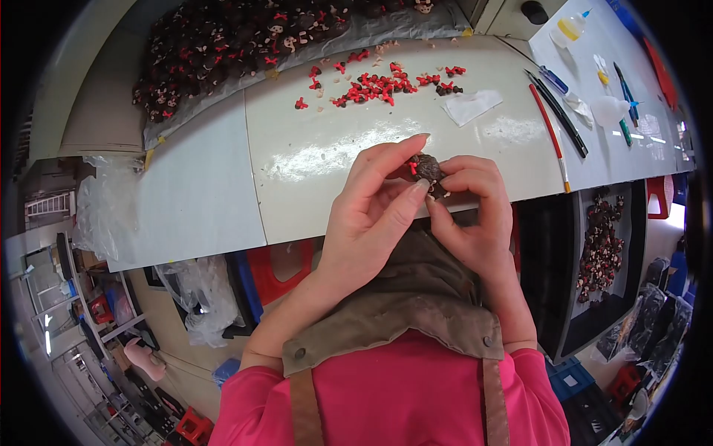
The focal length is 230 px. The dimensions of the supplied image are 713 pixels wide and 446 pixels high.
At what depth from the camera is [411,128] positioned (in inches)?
8.65

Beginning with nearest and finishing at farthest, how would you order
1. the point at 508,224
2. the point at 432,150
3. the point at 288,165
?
the point at 508,224
the point at 432,150
the point at 288,165

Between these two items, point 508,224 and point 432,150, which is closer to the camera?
point 508,224

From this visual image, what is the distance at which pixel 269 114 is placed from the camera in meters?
0.239

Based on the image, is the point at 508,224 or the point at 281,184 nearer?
the point at 508,224

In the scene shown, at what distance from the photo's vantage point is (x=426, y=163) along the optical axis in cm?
16.0

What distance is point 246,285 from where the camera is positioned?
1.850 ft

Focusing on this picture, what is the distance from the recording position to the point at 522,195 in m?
0.213

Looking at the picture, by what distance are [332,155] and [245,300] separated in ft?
1.604

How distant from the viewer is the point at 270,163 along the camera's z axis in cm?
24.9

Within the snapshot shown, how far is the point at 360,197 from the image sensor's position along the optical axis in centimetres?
16.9

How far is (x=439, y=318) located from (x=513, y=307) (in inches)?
4.68

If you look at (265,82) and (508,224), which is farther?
(265,82)

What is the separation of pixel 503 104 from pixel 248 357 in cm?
45.6

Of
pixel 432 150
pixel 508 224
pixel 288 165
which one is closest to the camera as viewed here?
pixel 508 224

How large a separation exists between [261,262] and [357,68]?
596 millimetres

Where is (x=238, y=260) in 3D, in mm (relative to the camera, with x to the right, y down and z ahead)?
(-297, 79, 532)

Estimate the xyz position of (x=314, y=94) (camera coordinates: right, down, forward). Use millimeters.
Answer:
(-46, -156, 228)

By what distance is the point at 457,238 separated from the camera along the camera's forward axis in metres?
0.188

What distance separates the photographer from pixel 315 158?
24.0cm

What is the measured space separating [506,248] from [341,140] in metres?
0.200

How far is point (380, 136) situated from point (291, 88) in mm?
126

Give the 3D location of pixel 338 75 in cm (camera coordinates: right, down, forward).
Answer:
(-1.8, -17.7, 22.0)
